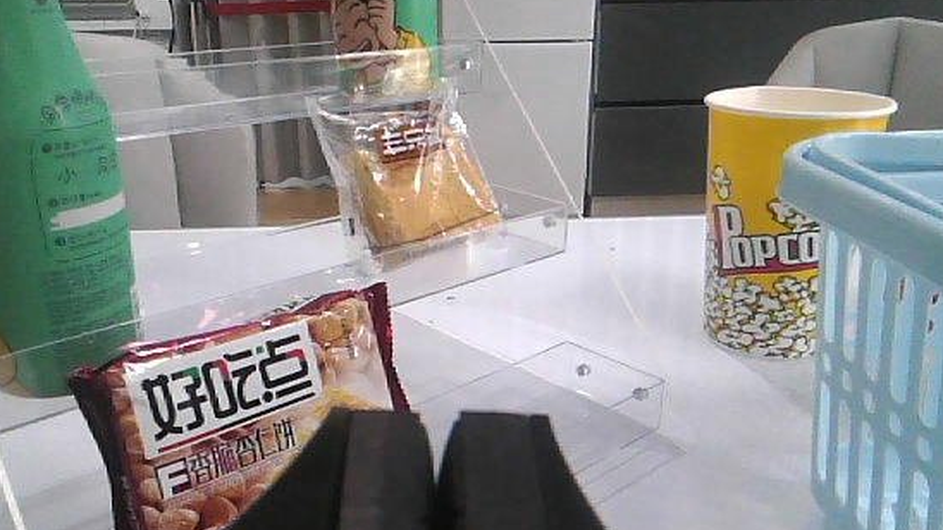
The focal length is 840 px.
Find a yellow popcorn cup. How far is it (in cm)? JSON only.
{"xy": [761, 241], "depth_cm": 57.6}
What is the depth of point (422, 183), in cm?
47.4
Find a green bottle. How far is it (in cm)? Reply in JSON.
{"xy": [23, 128], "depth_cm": 31.8}
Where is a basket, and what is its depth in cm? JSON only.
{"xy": [895, 202], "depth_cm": 29.8}
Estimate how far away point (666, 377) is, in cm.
58.6
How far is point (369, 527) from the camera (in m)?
0.09
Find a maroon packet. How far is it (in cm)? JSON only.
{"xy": [200, 420], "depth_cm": 33.5}
